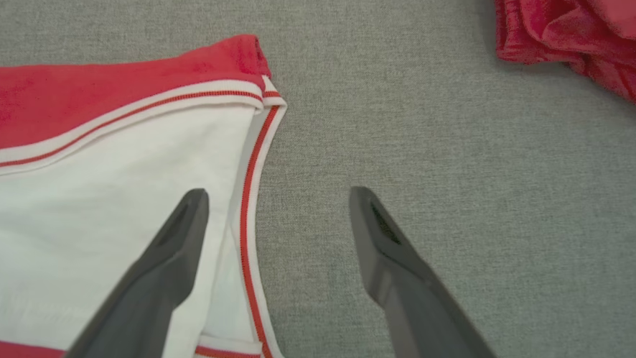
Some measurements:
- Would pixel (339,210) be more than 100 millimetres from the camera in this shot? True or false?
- True
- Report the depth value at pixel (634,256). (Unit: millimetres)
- The depth is 213 millimetres.
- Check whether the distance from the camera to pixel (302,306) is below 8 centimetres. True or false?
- False
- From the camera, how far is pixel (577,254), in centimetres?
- Estimated at 21 centimetres.
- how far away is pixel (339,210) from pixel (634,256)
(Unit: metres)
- Just about 0.16 metres.
